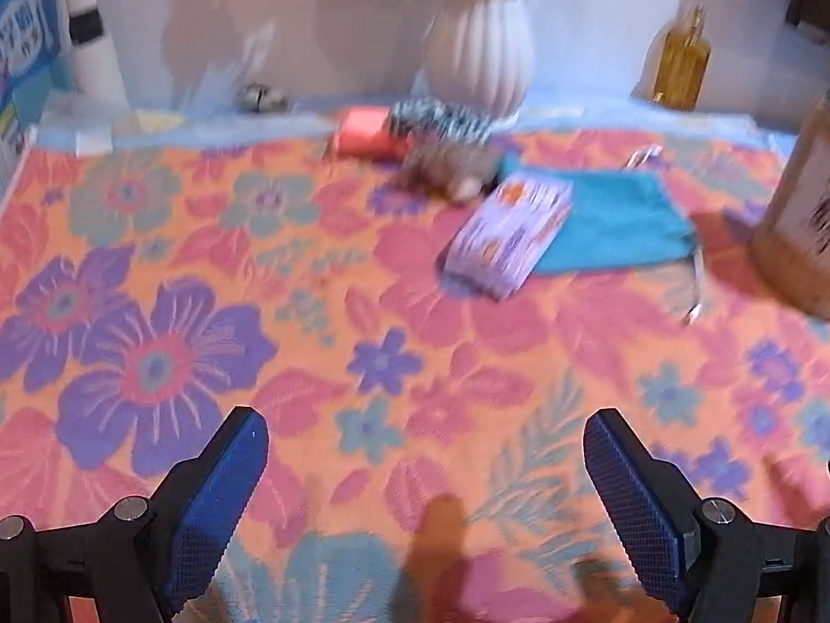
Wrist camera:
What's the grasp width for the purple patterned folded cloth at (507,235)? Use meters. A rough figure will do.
0.04 meters

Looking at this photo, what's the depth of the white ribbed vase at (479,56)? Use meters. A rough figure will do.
0.33 meters

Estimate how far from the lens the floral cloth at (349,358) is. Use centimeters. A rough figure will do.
21 centimeters

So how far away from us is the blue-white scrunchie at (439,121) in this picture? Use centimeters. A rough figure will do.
29 centimeters

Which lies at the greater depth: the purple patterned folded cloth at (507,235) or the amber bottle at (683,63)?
the amber bottle

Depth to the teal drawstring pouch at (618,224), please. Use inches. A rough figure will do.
11 inches

